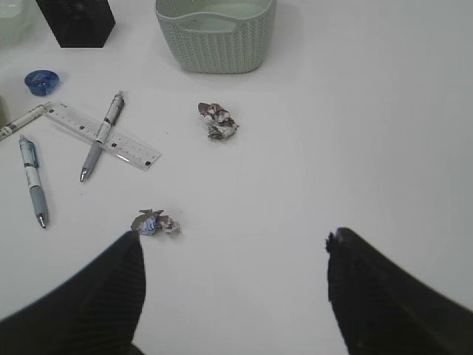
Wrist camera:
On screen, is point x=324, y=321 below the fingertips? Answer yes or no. Yes.
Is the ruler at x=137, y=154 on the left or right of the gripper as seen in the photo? Pretty sure it's left.
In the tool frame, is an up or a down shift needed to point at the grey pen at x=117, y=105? You'd move down.
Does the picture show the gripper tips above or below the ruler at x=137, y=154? The gripper tips appear below the ruler at x=137, y=154 in the picture.
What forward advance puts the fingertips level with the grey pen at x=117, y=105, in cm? 37.5 centimeters in the pointing direction.
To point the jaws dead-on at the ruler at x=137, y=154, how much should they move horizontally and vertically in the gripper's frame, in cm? Move 11.1 centimeters to the left and 9.8 centimeters down.
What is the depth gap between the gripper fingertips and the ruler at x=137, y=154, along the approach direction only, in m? Still 0.304 meters.
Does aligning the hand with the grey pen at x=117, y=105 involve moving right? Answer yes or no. no
